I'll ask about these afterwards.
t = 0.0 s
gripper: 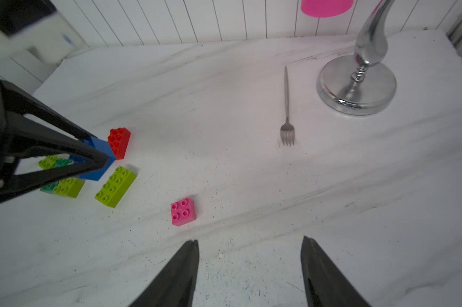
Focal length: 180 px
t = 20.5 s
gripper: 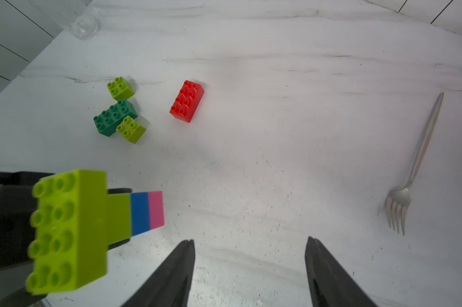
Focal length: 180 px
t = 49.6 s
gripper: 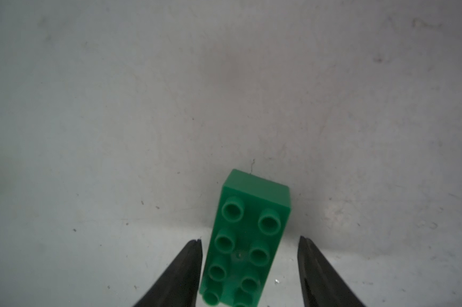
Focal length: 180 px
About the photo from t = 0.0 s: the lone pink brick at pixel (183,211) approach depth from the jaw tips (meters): 0.146
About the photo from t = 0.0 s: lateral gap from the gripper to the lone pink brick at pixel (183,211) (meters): left by 0.104
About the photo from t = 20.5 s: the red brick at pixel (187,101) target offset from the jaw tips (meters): left by 0.107, then up by 0.018, then forward by 0.242
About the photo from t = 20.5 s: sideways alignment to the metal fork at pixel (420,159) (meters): right by 0.251
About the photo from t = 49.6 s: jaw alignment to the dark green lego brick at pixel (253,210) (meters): right by 0.002, then up by 0.032
